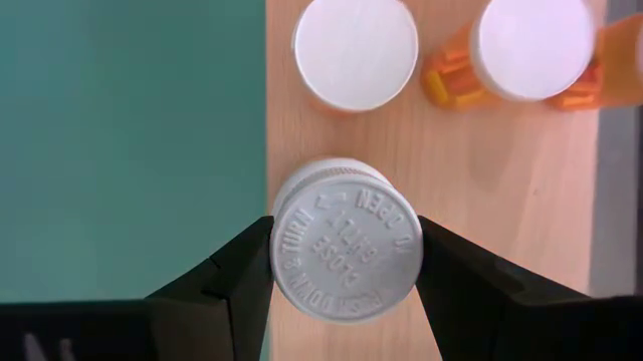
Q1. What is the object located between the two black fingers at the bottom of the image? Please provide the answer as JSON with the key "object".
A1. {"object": "bottle with a white cap"}

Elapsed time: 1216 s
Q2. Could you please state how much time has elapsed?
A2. The elapsed time is 1216 seconds.

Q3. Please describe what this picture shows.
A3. A black gripper is positioned around a bottle with a white, embossed cap, with other white-capped orange bottles nearby on a light wood-coloured surface beside a teal-green area.

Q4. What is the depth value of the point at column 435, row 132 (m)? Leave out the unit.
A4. 0.186

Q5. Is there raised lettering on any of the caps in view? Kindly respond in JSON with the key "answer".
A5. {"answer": "yes"}

